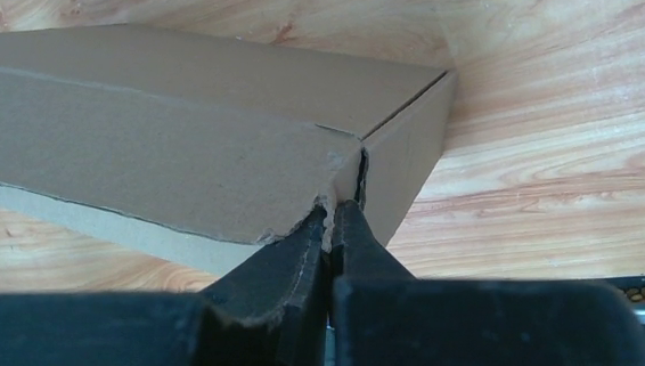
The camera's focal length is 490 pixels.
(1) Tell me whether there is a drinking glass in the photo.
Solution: No, there is no drinking glass in view.
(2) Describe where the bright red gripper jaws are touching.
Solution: The jaws are black, not red; they're at a torn corner.
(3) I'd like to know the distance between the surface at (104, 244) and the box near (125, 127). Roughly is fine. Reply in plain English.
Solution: 14 in or so.
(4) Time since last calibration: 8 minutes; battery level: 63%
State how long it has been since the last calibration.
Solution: 8 minutes
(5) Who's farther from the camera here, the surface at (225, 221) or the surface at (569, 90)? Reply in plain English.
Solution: That would be the surface at (569, 90).
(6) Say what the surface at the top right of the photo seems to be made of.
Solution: Wood, or a wood-look material
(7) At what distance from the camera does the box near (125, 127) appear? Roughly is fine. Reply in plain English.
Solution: 7 in or so.
